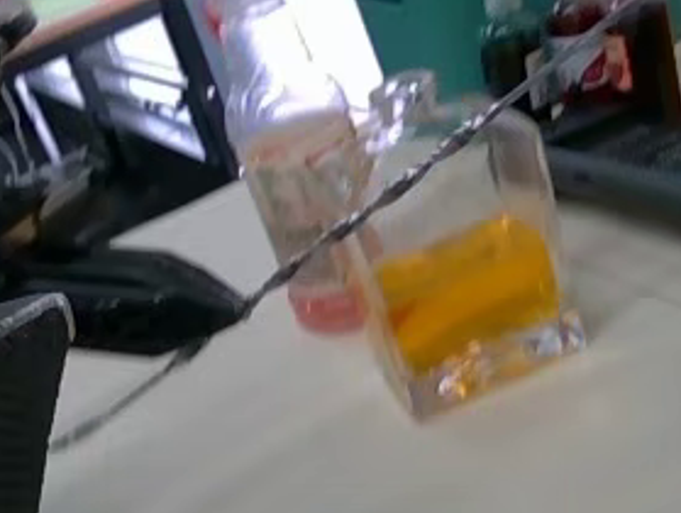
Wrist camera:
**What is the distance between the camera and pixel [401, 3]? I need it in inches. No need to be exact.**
27

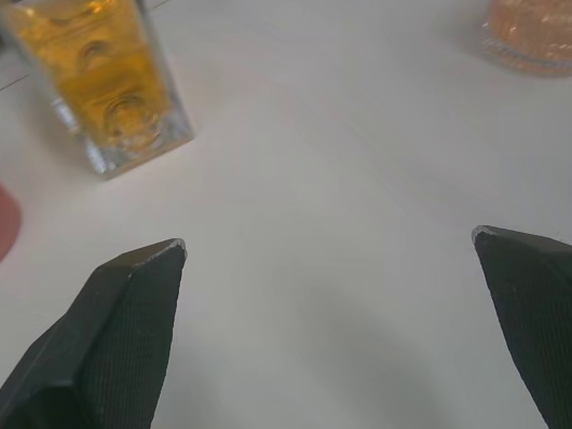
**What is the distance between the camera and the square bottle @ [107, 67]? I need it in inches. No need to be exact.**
7

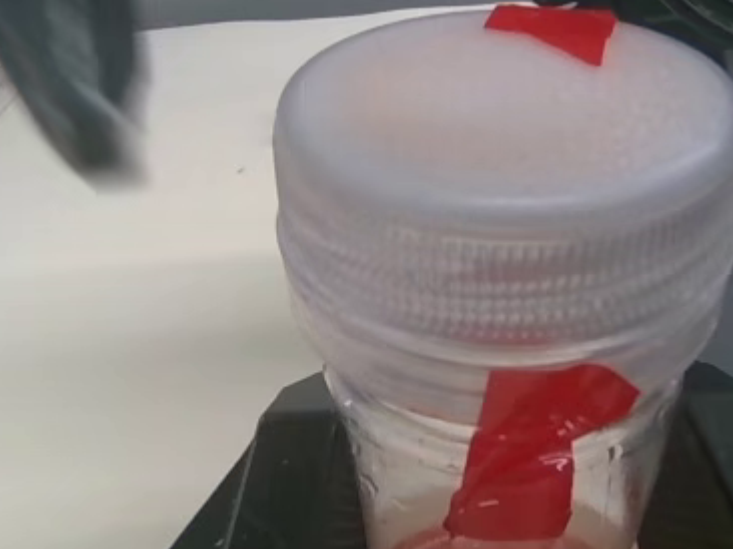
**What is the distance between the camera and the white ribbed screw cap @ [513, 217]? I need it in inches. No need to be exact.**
2

